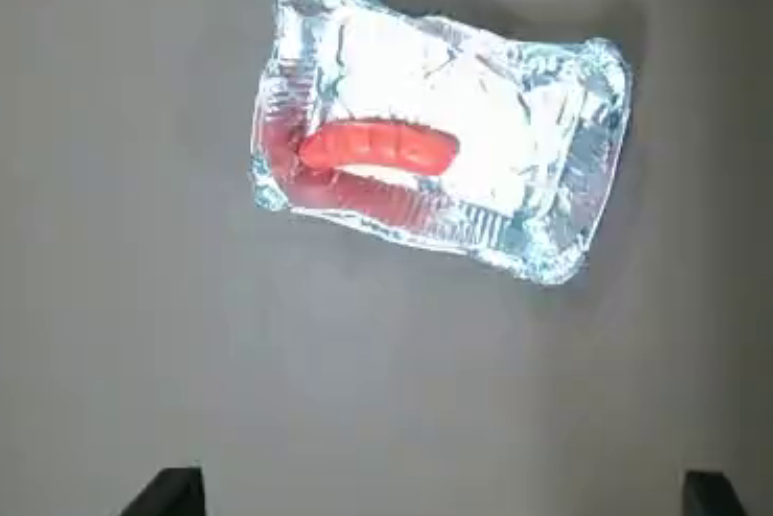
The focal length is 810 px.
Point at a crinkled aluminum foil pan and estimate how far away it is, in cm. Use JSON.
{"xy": [550, 157], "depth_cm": 51.9}
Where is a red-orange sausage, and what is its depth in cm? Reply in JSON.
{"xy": [368, 153], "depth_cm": 53.1}
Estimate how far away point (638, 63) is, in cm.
52.9
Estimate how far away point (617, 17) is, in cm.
52.2
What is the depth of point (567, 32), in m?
0.526
